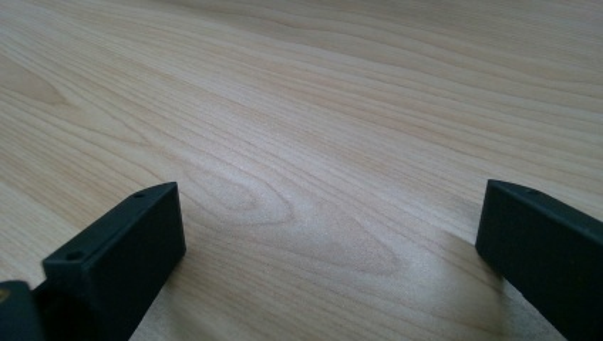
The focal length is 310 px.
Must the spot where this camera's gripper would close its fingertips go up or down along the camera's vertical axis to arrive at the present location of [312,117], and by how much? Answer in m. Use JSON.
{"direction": "up", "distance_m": 0.035}

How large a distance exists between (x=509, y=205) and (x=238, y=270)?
90mm

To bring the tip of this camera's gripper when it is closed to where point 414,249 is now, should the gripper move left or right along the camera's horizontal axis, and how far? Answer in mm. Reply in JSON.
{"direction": "right", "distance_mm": 36}

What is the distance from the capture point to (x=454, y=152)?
0.151 meters

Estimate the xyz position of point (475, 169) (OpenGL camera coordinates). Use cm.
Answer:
(8.2, 0.0, -14.5)

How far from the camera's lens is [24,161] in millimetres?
147

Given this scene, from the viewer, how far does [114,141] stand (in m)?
0.155

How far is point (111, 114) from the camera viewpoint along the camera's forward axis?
0.167m

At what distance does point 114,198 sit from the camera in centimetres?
13.5

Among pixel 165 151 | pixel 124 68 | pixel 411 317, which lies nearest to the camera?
pixel 411 317

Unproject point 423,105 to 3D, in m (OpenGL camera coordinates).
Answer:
(0.068, 0.036, -0.172)

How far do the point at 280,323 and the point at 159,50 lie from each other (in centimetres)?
18.8

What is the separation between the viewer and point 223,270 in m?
0.115

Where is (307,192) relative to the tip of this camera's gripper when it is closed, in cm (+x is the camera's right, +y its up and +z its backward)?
(-0.6, -0.3, -2.4)

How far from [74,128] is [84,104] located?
20mm

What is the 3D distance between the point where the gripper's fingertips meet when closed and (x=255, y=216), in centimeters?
3.5

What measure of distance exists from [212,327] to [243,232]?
3.6 centimetres

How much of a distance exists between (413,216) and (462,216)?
2.1 cm

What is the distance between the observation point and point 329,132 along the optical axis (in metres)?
0.159

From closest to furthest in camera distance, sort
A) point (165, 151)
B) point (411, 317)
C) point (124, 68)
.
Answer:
1. point (411, 317)
2. point (165, 151)
3. point (124, 68)

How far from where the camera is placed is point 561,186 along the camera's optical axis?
13.9 cm

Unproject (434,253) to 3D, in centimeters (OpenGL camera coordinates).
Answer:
(5.2, -3.2, -11.9)

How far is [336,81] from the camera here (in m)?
0.185

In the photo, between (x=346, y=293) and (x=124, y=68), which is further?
(x=124, y=68)

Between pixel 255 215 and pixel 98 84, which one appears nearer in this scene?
pixel 255 215

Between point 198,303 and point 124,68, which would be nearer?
point 198,303

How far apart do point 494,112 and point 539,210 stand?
0.117 meters
